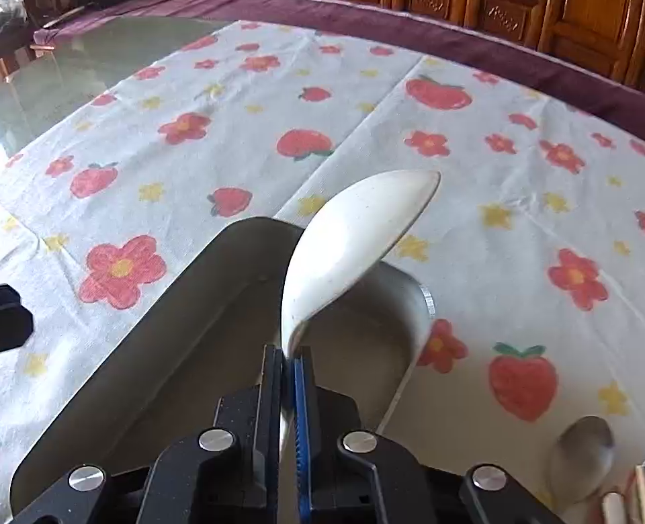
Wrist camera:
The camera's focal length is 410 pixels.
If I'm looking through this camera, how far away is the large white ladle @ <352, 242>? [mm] 117 millimetres or so.
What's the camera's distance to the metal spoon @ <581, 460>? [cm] I'd estimate 19.1 centimetres.
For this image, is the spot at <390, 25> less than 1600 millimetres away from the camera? Yes.
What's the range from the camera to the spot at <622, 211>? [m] That's 0.332 metres.
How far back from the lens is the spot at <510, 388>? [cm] Close to 22.4 centimetres.
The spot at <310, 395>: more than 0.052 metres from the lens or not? Yes.
